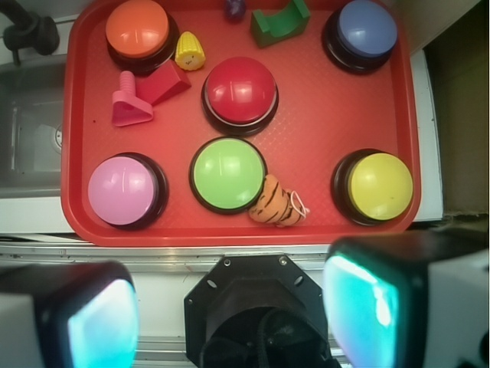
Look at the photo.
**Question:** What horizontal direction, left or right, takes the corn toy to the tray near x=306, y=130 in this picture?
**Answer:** right

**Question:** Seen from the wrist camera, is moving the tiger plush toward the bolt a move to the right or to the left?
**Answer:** left

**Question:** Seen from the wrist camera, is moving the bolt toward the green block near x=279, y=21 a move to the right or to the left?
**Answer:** right

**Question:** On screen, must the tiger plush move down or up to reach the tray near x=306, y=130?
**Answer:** up

